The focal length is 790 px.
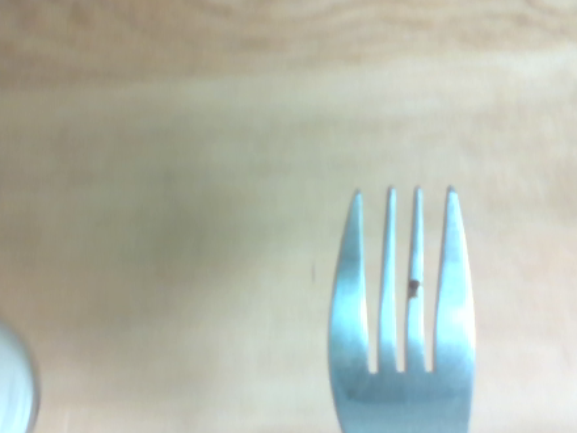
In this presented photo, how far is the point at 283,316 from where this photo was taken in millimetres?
227

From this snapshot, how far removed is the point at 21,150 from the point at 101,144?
23mm

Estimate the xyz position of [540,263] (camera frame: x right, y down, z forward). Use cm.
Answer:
(7.1, 1.3, 23.0)

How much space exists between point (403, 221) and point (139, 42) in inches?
3.61

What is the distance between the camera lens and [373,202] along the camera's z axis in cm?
23.0

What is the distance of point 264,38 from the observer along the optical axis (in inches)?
9.12

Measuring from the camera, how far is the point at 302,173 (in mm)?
230

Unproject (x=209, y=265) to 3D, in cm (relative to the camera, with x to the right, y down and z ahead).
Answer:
(-2.3, 1.4, 22.7)

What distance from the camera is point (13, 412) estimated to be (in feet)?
0.664

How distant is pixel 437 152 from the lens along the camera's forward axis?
231 millimetres

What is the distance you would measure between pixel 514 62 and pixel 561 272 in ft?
0.200

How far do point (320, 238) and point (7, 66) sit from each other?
0.103 meters

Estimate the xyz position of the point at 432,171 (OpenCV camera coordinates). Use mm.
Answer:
(41, -13, 231)

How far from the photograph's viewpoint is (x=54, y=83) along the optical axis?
22.9 centimetres

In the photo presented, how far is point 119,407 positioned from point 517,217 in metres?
0.125

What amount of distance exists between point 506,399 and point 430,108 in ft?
0.278

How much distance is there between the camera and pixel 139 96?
0.753 ft

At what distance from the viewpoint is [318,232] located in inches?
9.01
